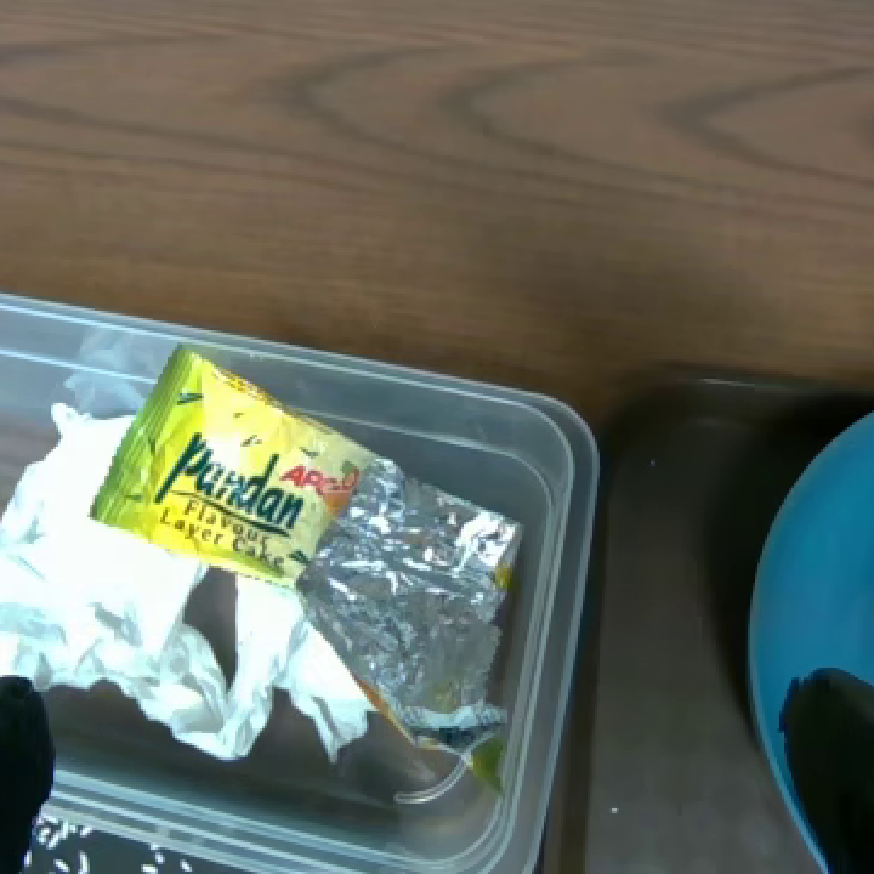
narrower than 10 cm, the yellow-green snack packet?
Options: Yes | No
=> Yes
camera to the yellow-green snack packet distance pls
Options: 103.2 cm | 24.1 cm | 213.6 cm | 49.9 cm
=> 24.1 cm
